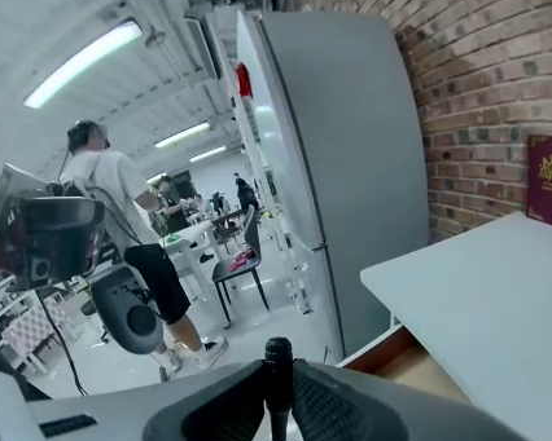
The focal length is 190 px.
(1) How do the point at [140, 236] and the screwdriver at [277, 417] compare, which is closer to the camera?
Solution: screwdriver at [277, 417]
(2) Which one is more in the foreground, the point at [283, 146] or the point at [125, 258]?
Solution: point at [283, 146]
(3) Are the camera and the point at [386, 348] separated by more than 68 cm? Answer yes or no.
Solution: no
(4) Please compute the straight-line distance between the point at [386, 348] and the screwdriver at [277, 417]. Use cm. Leave out the unit.
Solution: 39.1
(5) Check whether the distance from the camera to the point at [257, 82] is below 40 cm. Answer yes or no.
Solution: no
(6) I want to know how far the point at [442, 167] is from the camera. Use cm. Leave out the unit.
Solution: 64.7
(7) Quick check: how far is the point at [283, 146] from the point at [445, 221] (cm)? Leave out the unit.
Solution: 73.0
